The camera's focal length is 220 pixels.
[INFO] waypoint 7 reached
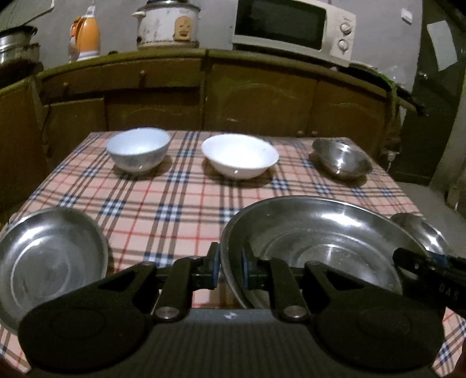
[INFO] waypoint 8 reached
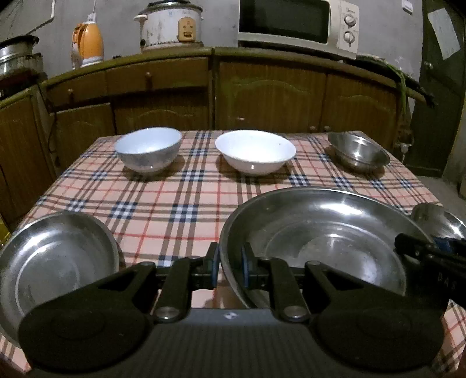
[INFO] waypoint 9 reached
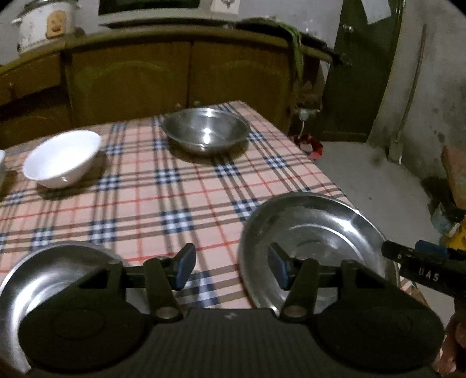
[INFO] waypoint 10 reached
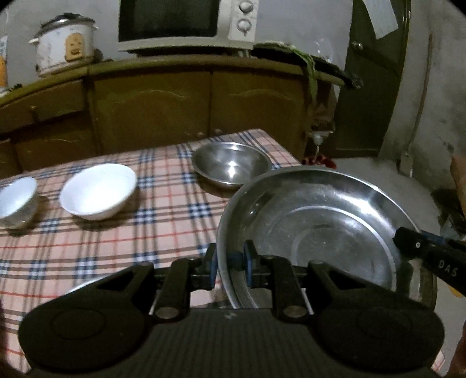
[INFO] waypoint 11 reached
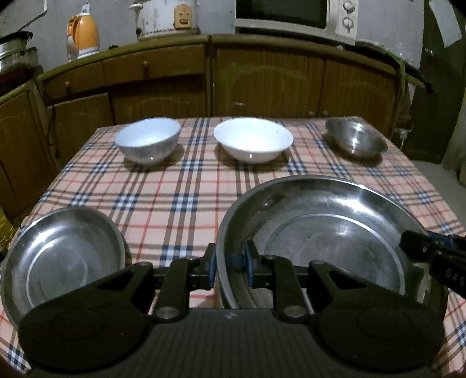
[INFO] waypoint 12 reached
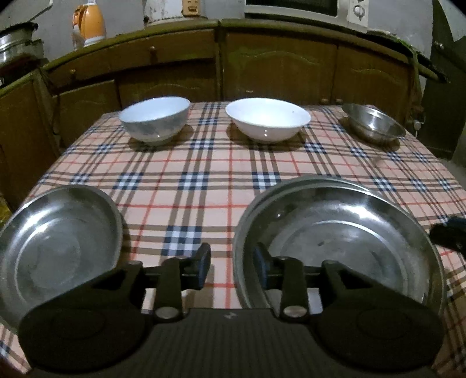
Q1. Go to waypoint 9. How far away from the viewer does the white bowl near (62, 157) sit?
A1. ~306 millimetres

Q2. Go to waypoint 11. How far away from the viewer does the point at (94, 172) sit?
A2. ~385 millimetres

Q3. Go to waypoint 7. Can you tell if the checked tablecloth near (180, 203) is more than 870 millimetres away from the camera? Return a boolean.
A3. False

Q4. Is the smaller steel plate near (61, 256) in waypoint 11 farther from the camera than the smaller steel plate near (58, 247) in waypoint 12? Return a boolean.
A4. True

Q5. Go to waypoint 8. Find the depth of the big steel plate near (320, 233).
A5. ~215 millimetres

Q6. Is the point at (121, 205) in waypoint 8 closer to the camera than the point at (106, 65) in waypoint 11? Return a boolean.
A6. True

